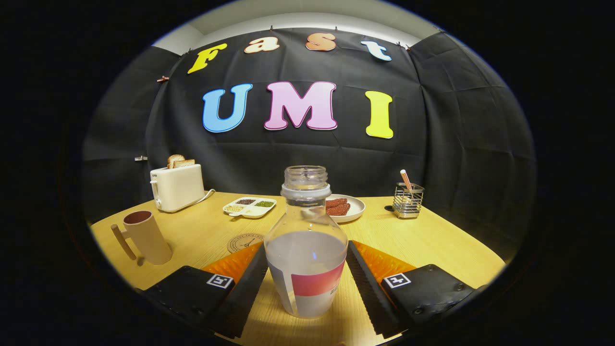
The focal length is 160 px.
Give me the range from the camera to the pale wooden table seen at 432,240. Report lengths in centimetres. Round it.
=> 24cm
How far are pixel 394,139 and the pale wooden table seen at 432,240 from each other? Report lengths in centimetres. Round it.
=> 60cm
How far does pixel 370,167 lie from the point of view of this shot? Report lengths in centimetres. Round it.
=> 70cm
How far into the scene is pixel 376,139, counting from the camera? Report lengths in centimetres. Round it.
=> 68cm
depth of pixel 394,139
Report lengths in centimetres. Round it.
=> 68cm
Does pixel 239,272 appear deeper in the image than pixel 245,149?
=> No
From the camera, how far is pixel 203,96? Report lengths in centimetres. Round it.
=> 62cm
